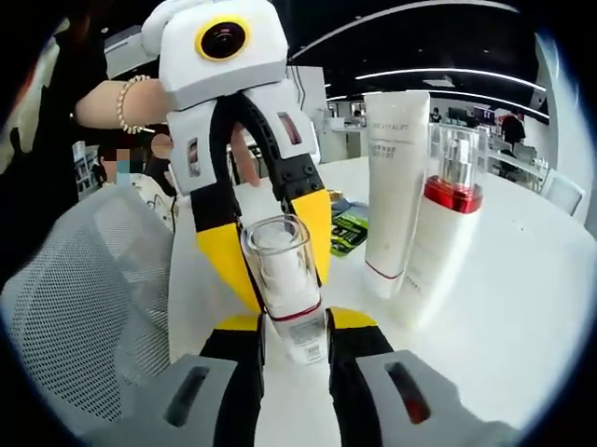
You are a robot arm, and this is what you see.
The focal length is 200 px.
1. Going by depth from the camera, is the spot at pixel 284,350 the nearer one relative to the spot at pixel 311,92? (yes/no)
Yes.
2. Tell me the distance from the viewpoint to the spot at pixel 314,109.
13.1 feet.
3. What depth does the camera see the spot at pixel 298,335 at?
0.3 feet.
4. Quick one: depth of the spot at pixel 387,87?
13.3 feet.
5. Estimate the true distance between the spot at pixel 196,146 and the spot at pixel 298,335.
0.4 feet.
6. Guess how far the spot at pixel 196,146 is from the lens.
0.3 feet.
7. Let me know the depth of the spot at pixel 353,145.
11.7 feet.
